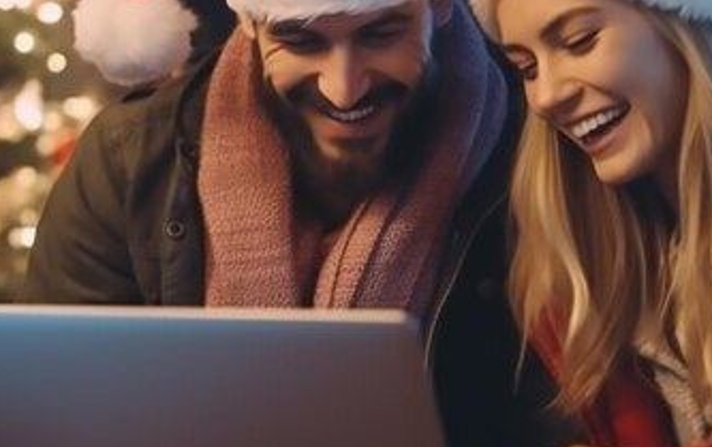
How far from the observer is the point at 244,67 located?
224cm

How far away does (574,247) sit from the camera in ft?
6.15

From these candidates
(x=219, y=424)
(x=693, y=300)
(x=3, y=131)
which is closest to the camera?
(x=219, y=424)

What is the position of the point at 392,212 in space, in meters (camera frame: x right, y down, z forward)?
(0.04, -0.01, 2.12)

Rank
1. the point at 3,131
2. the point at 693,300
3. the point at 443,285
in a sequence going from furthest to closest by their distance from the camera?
the point at 3,131 > the point at 443,285 > the point at 693,300

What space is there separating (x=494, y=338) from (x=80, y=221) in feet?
1.55

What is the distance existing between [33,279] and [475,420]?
521 mm

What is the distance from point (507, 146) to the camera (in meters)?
2.22

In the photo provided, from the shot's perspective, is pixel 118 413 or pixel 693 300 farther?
pixel 693 300

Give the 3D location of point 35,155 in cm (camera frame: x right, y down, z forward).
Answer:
(-81, -17, 511)

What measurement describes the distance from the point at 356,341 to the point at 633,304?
696mm

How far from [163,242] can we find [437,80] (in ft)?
1.13

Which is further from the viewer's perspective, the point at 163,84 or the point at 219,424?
the point at 163,84

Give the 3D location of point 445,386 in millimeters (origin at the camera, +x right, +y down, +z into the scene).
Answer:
(95, 173, 2133)

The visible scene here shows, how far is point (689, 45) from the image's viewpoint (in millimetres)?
1819

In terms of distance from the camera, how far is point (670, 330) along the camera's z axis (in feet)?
6.03

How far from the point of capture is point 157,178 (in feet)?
7.22

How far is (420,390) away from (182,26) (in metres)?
1.19

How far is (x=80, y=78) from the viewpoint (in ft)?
22.0

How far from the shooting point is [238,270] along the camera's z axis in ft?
6.95

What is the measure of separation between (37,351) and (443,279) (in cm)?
86

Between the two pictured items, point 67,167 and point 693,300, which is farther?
point 67,167

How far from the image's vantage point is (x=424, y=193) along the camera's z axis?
6.99ft
